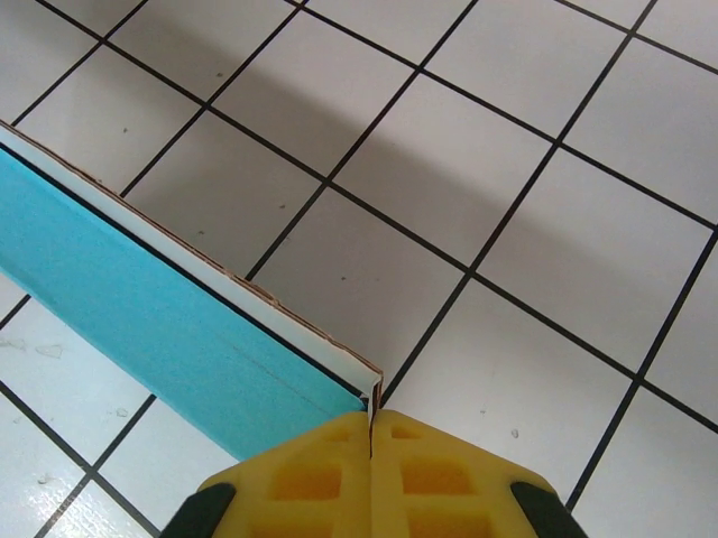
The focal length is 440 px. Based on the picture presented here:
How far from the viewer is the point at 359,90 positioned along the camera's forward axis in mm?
286

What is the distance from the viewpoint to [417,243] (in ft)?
0.827

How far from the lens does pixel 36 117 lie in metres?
0.294

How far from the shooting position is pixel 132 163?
0.279 metres

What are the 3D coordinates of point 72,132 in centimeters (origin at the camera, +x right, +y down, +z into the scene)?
(-18.8, -9.3, 28.8)

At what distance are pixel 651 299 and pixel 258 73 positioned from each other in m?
0.274

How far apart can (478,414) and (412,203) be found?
12.2cm

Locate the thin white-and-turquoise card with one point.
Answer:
(168, 314)

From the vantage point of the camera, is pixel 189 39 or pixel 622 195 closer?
pixel 622 195

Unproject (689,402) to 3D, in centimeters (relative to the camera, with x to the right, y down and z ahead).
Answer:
(16.5, 6.5, 21.9)

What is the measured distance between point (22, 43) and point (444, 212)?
322mm

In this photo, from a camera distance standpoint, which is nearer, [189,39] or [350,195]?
[350,195]

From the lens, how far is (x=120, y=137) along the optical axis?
0.935ft

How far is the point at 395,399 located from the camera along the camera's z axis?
22.8 centimetres

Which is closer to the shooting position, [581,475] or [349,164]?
[581,475]

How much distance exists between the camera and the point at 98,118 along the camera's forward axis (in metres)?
0.291

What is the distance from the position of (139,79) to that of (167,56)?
25mm

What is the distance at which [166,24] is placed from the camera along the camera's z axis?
312mm
